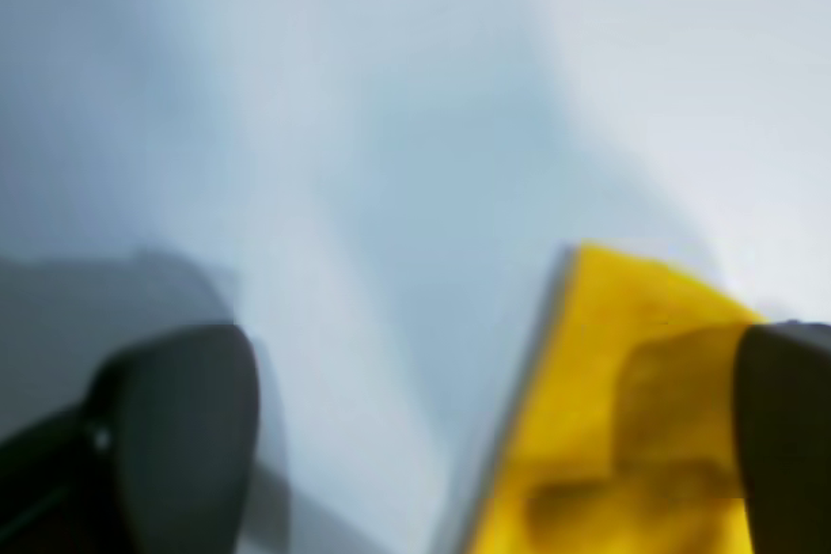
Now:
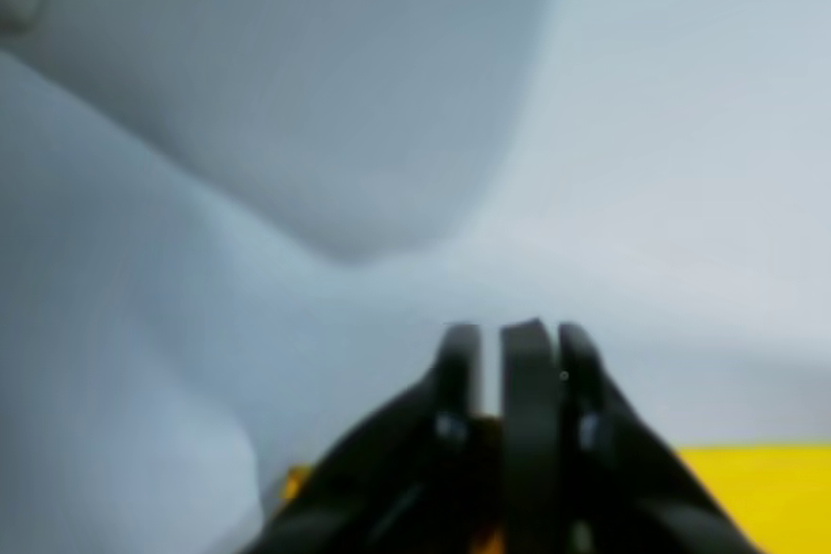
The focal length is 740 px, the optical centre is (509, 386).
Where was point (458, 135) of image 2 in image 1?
out of view
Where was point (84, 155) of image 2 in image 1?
out of view
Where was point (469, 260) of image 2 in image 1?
out of view
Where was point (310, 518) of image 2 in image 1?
on the gripper
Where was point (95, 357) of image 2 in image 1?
[138, 27]
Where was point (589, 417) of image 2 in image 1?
on the gripper
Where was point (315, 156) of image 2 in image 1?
out of view
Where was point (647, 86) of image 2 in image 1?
out of view
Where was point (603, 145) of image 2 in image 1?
out of view
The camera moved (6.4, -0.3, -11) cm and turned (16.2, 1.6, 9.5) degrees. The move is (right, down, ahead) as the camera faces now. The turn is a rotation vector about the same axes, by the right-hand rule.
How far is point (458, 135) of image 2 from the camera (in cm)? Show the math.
Match in image 1: out of view, so can't triangulate
Estimated depth ≈ 26.2 cm
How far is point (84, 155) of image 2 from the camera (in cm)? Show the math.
Match in image 1: out of view, so can't triangulate
Estimated depth ≈ 25.5 cm
